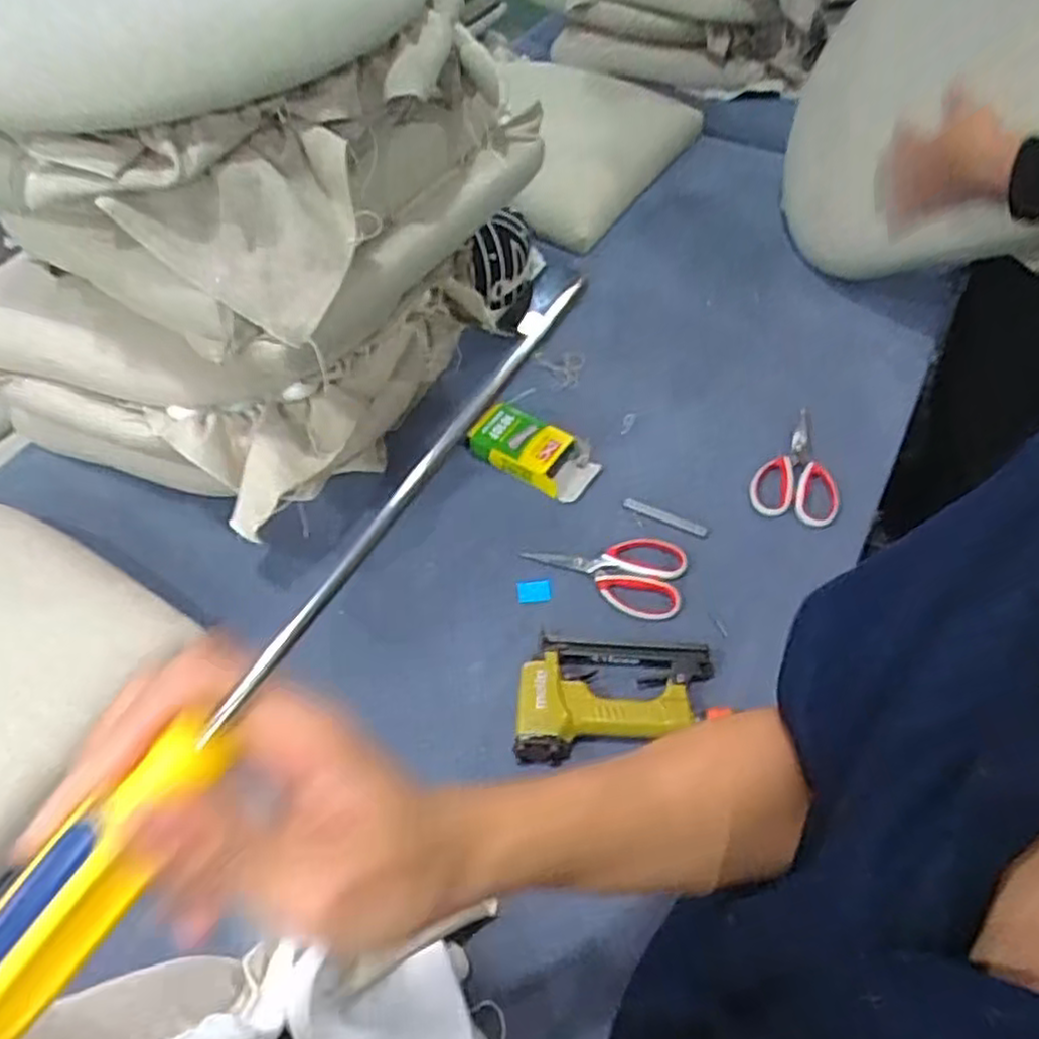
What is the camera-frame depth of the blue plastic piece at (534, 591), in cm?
84.8
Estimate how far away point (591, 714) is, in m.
0.73
